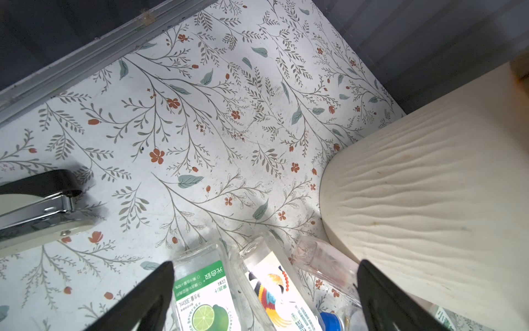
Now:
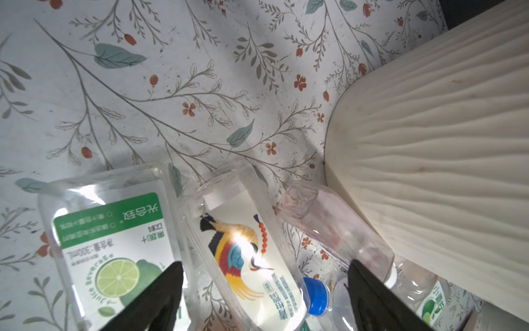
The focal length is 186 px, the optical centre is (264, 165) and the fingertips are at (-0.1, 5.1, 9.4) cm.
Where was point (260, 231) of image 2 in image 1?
[283, 276]
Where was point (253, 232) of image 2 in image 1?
[279, 278]
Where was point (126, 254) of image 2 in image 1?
[207, 301]
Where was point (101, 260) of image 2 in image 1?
[194, 307]
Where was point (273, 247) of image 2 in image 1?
[293, 286]
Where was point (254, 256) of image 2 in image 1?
[282, 295]
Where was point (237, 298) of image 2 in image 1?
[274, 326]
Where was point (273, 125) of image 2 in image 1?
[281, 199]
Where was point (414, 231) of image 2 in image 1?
[384, 263]
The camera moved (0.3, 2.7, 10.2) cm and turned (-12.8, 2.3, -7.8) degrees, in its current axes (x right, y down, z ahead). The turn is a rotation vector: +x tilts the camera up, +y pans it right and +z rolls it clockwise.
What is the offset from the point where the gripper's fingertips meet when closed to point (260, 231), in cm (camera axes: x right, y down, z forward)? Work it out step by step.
Same point in image 1: (283, 276)
Lens distortion: small
With the camera's turn undone = (283, 276) rotated by (12.8, -2.3, 7.8) degrees = (263, 226)
Parallax in y = 226 − 231 = -5 px, too small to triangulate
Depth by eye ≈ 12.6 cm
Right of the camera ≈ -0.3 cm
Down from the camera ≈ 4.2 cm
From the fingertips = (right, down, depth) − fingertips = (-0.3, 4.2, 12.6) − (-0.1, 5.1, 9.4) = (-0.2, -0.9, 3.2) cm
Between the fingers? no
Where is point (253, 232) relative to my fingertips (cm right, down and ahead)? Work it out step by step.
Same point in image 1: (279, 278)
Lens distortion: small
With the camera's turn undone = (279, 278) rotated by (12.8, -2.3, 7.8) degrees = (259, 228)
Parallax in x = 259 − 253 = 6 px, too small to triangulate
Depth by eye ≈ 12.5 cm
Right of the camera ≈ -0.7 cm
Down from the camera ≈ 4.2 cm
From the fingertips = (right, down, depth) − fingertips = (-0.7, 4.2, 12.5) − (-0.1, 5.1, 9.4) = (-0.6, -0.9, 3.1) cm
Between the fingers? no
